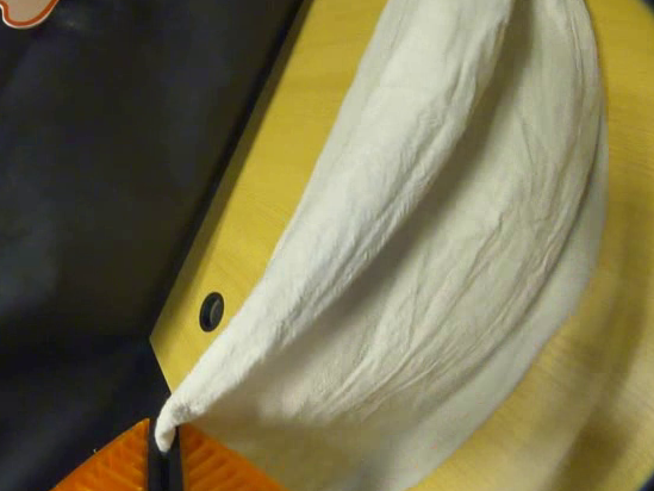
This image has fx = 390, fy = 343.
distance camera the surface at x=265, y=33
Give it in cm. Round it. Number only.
46

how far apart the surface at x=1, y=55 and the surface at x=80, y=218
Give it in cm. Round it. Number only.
23

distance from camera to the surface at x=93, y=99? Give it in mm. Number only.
322

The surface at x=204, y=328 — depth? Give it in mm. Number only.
451

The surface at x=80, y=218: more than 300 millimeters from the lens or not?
yep

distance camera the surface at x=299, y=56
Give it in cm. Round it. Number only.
49

